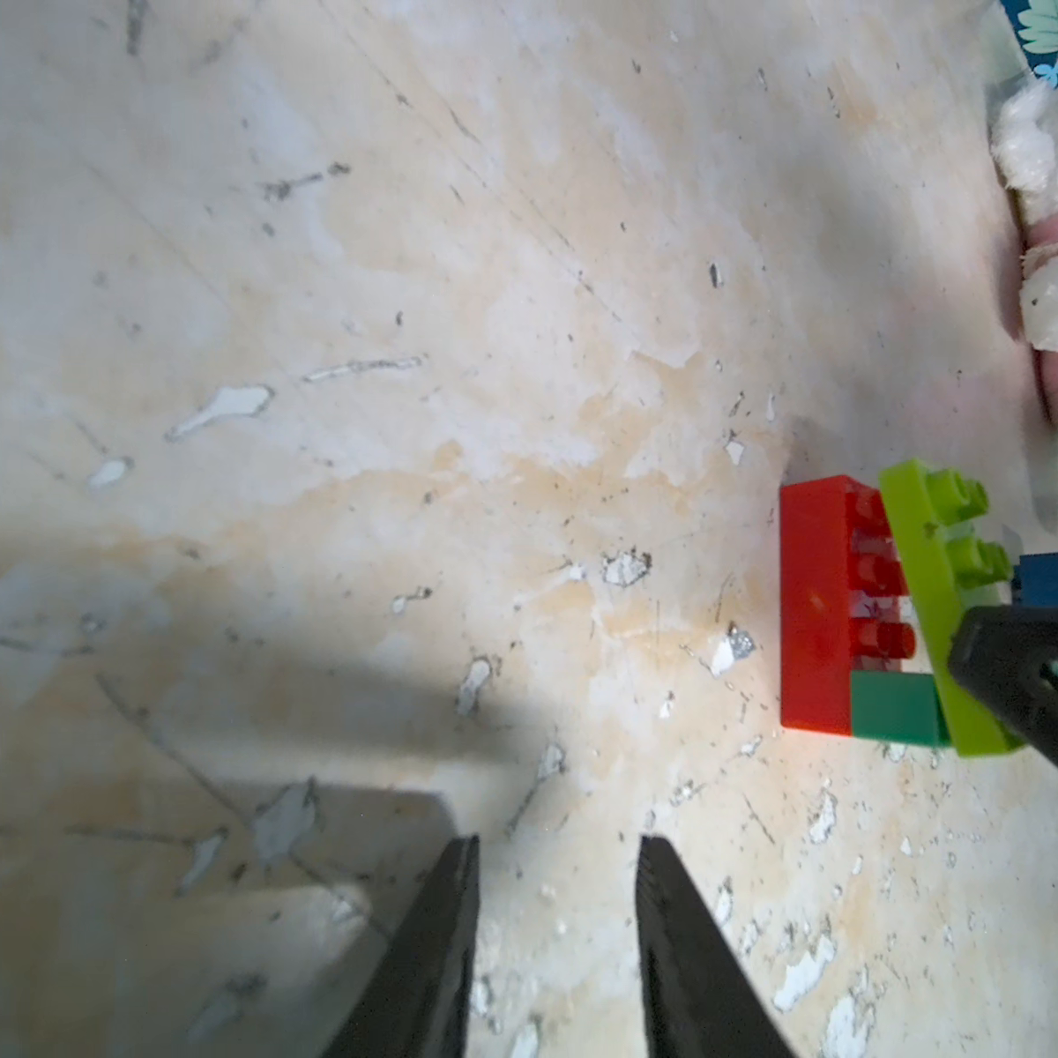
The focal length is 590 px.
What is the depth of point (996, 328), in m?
0.335
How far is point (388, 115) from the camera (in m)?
0.106
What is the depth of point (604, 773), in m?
0.120
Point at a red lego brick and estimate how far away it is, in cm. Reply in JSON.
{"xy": [838, 545], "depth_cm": 15.6}
